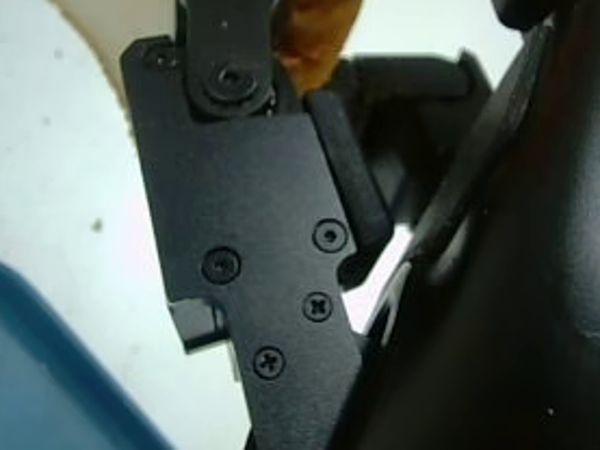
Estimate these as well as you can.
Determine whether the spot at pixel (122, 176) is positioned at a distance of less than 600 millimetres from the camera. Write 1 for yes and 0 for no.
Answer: 1
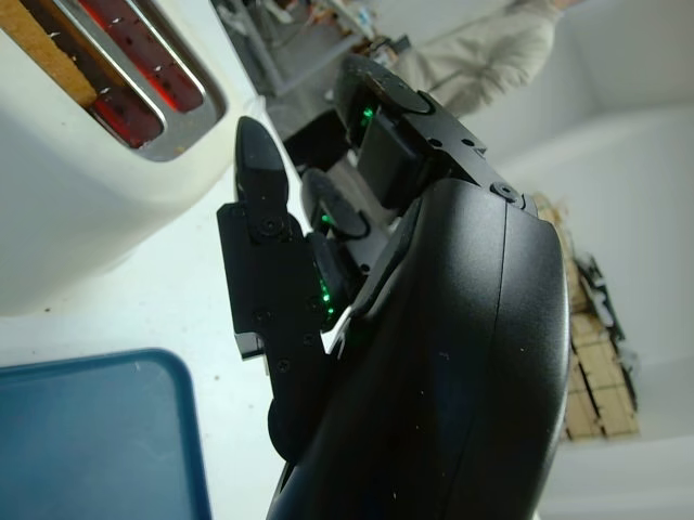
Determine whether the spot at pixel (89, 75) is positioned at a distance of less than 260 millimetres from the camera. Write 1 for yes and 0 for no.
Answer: 1
